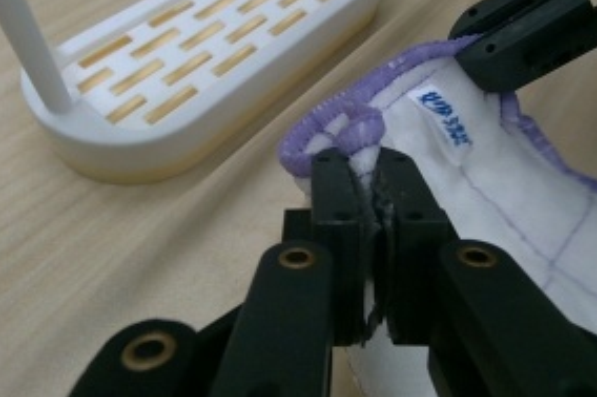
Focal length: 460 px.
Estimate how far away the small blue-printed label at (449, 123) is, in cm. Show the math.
Real size ≈ 2.2 cm
Endpoints: (420, 88), (469, 146)
Size in pixels = √((469 - 420)² + (146 - 88)²) = 76 px
Depth = focal length × real size / size in pixels = 460 × 2.2 / 76 = 13.3 cm
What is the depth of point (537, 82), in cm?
21.2
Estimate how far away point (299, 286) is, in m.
0.063
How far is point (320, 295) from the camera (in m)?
0.061
